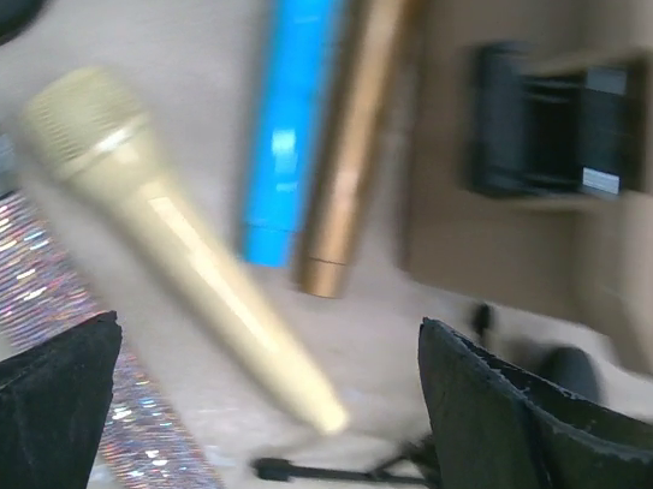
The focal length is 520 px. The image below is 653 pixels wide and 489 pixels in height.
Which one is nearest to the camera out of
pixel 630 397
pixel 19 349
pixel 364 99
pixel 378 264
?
pixel 19 349

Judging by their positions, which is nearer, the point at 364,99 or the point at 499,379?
the point at 499,379

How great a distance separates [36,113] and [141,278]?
9.6 centimetres

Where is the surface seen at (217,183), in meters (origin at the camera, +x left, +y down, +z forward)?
(0.062, -0.034, 0.288)

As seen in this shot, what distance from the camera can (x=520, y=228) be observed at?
0.805ft

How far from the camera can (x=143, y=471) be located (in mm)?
250

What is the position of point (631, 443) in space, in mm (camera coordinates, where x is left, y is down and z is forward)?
(-39, 26, 68)

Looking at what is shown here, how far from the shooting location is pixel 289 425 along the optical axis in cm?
31.9

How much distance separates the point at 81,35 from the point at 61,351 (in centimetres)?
20.3

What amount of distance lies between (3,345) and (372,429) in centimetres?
23.1

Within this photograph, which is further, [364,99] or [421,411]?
[421,411]

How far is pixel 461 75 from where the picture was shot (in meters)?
0.279

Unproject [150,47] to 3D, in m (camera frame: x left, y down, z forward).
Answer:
(0.093, -0.104, 0.266)

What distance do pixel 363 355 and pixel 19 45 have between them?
26.4cm

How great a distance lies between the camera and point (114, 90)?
0.225 metres

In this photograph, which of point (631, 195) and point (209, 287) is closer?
point (631, 195)

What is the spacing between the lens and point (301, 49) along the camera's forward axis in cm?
27.1

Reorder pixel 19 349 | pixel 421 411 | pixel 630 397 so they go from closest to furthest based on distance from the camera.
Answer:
1. pixel 19 349
2. pixel 421 411
3. pixel 630 397

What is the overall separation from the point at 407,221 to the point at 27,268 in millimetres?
221

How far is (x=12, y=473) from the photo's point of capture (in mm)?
86

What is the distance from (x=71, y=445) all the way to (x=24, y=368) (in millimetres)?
24

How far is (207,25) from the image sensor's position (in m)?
0.282

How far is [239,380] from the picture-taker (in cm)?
30.0
